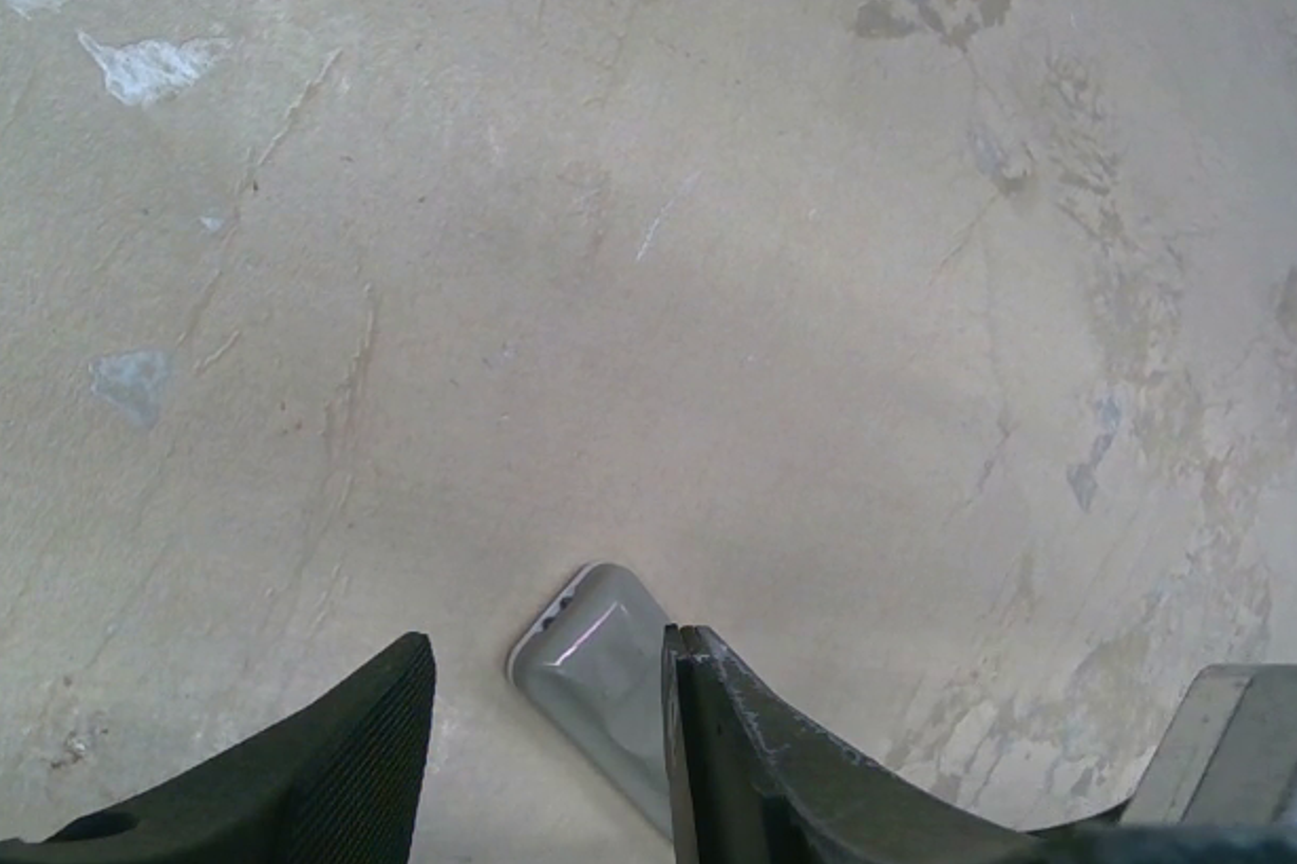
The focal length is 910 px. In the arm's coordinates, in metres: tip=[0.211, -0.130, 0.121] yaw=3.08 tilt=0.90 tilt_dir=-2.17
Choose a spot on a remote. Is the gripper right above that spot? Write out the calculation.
Remote: pixel (603, 672)
Spot straight below the gripper: (341, 544)
Error right in the image ~ 0.072 m
Error up in the image ~ -0.042 m
Image right, in the arm's axes = (cos(yaw), sin(yaw)) = (cos(3.08), sin(3.08)) = (-0.998, 0.062)
Image up, in the arm's axes = (-sin(yaw), cos(yaw)) = (-0.062, -0.998)
Move = error right * image right + error up * image up = 0.072 * (-0.998, 0.062) + (-0.042) * (-0.062, -0.998) = (-0.069, 0.046) m
Goal = tip + move = (0.211, -0.130) + (-0.069, 0.046) = (0.142, -0.084) m
Distance to move = sqrt((-0.069)**2 + 0.046**2) = 0.083 m
Lined up (within 0.02 m)? 0.083 >= 0.02, so no
